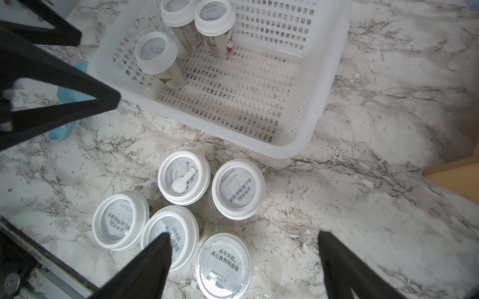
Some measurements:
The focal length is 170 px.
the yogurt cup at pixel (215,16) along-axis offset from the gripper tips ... 11.6 inches
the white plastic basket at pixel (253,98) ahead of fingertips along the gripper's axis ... 10.8 inches
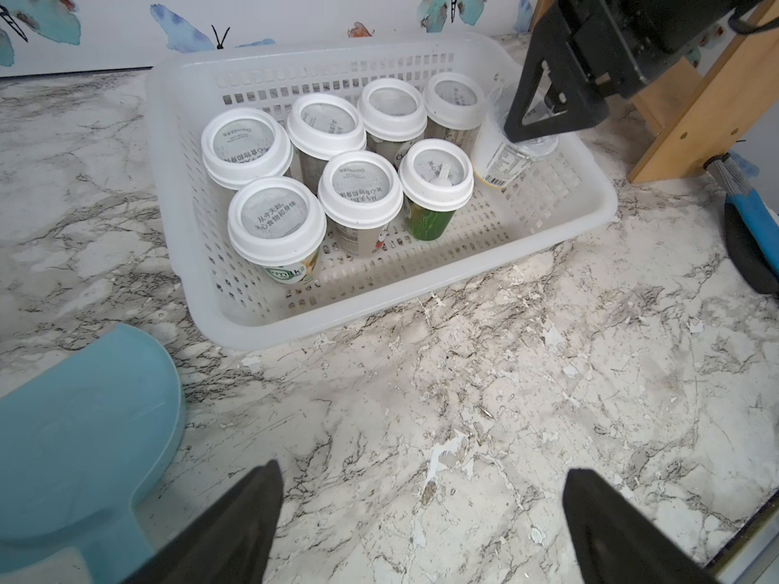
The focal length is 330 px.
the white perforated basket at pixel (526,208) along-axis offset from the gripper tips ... 11.5 inches
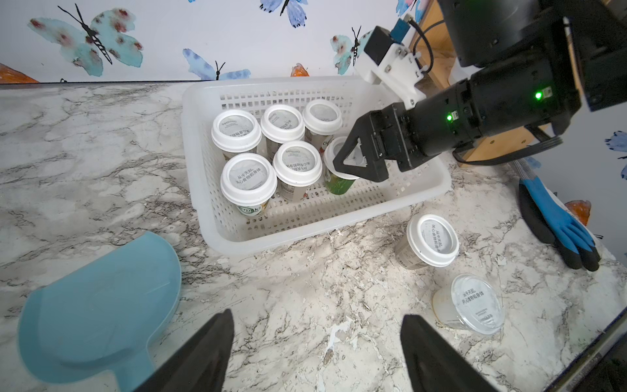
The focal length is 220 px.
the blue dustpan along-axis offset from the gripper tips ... 4.0 inches
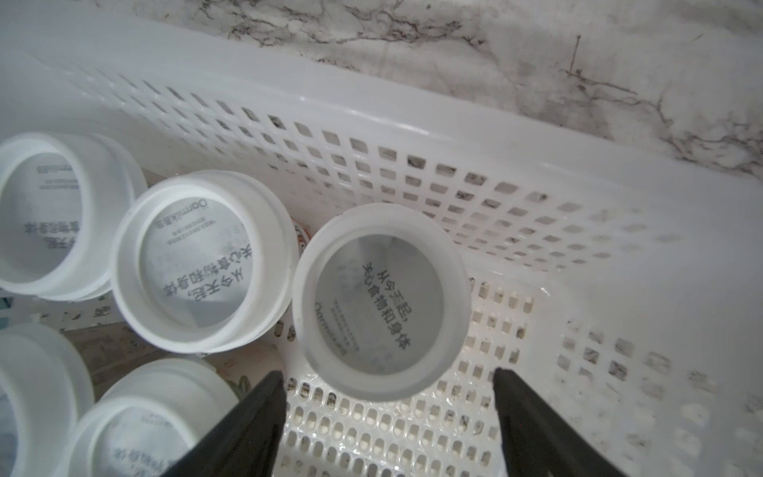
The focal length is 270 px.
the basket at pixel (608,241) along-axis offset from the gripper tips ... 1.1 inches
